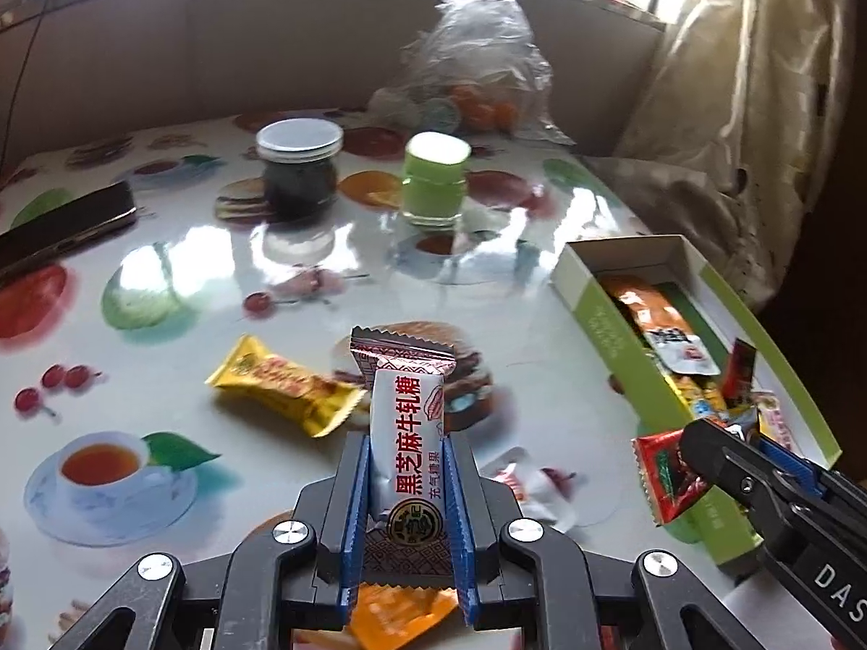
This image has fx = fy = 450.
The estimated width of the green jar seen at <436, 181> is 5.0 centimeters.
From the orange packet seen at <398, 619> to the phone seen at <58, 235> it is 38.4 centimeters.
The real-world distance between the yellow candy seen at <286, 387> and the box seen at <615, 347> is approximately 20.4 centimeters.
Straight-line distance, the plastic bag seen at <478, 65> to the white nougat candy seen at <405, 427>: 45.5 centimeters.
